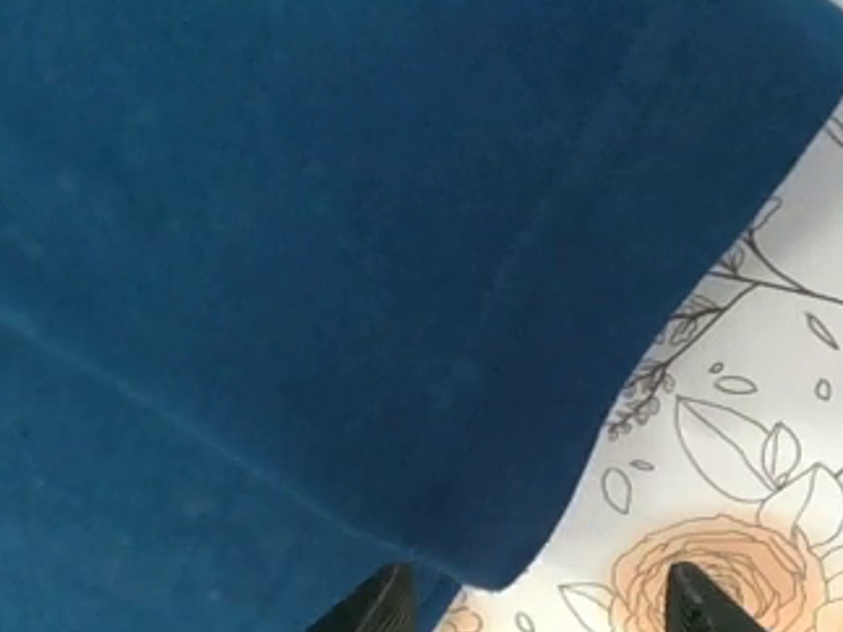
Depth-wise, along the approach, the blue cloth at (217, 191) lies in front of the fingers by 4.4 centimeters.
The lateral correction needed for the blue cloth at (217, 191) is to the left.
